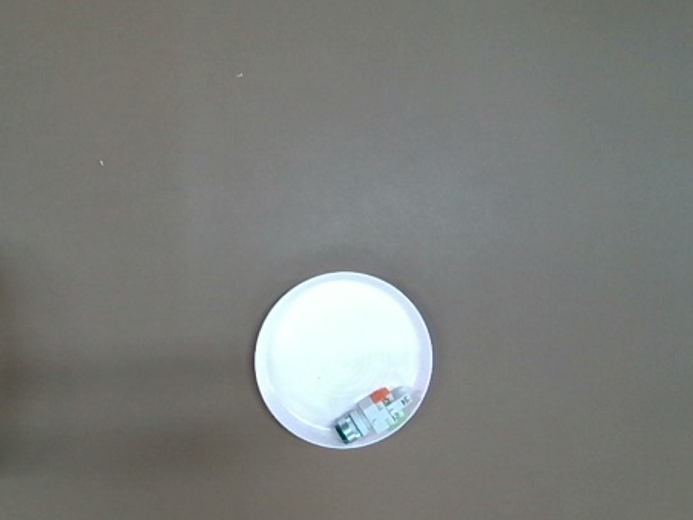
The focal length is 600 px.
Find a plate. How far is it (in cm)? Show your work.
Location: (344, 335)
Edges: (255, 360), (431, 360)
Apparent size = 431 − 255 = 176 px
Real size ≈ 18.4 cm
Distance from the camera = focal length × real size ÷ apparent size = 600 × 18.4 ÷ 176 = 62.7 cm
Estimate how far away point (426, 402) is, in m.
0.638
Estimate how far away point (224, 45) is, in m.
0.601
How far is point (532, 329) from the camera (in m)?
0.631
